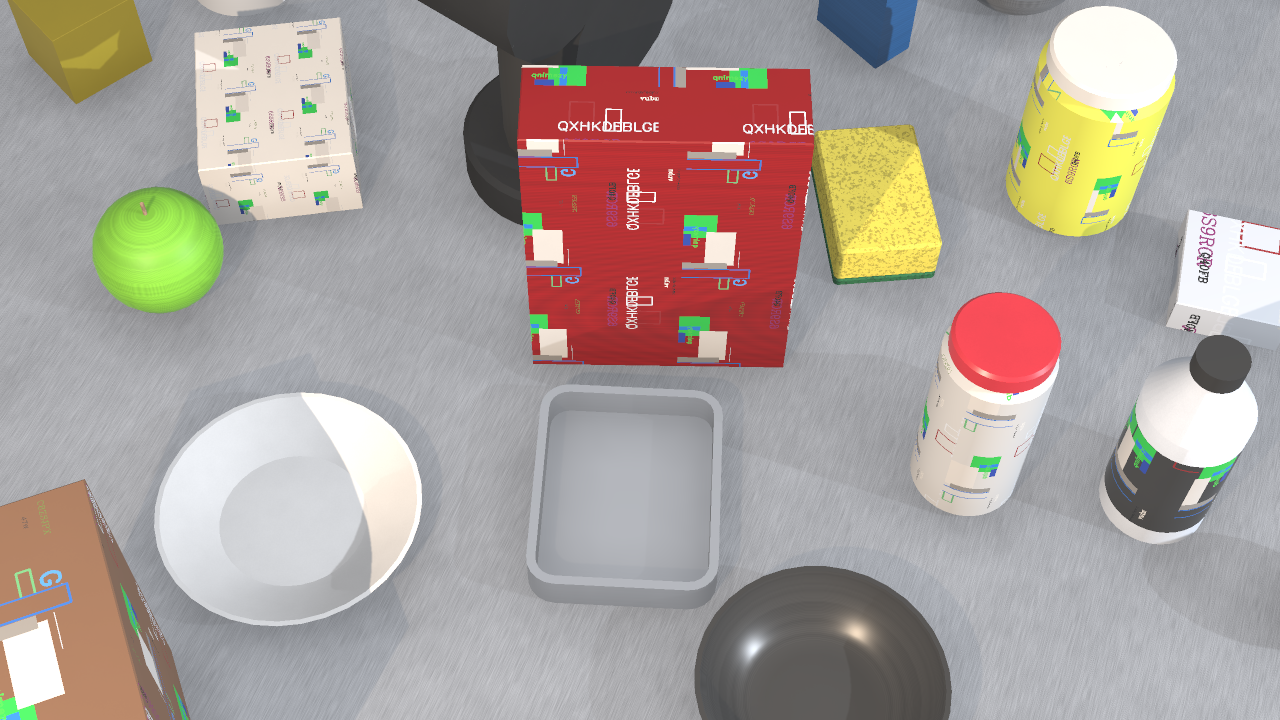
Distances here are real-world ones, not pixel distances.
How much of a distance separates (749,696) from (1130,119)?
427mm

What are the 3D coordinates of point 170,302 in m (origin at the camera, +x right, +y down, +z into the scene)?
(-0.297, -0.036, 1.120)

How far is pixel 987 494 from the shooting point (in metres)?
1.052

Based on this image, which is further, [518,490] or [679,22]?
[679,22]

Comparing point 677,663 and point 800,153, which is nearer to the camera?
point 800,153

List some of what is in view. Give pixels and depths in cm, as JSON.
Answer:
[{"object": "jar", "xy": [1091, 120], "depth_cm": 109.9}, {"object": "sponge", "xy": [874, 205], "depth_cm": 116.5}]

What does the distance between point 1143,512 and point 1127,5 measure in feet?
1.487

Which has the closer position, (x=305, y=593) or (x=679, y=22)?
(x=305, y=593)

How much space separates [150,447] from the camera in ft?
3.610

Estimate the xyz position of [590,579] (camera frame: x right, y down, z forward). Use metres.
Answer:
(-0.029, 0.127, 1.025)

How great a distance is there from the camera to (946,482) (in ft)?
3.441

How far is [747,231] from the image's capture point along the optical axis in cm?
101.9

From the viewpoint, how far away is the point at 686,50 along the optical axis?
4.235 ft

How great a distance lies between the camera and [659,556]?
3.472 feet

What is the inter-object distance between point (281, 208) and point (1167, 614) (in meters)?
0.626

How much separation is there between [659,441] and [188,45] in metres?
0.479

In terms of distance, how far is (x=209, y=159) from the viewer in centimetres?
115.4

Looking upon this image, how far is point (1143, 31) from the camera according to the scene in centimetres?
111.2
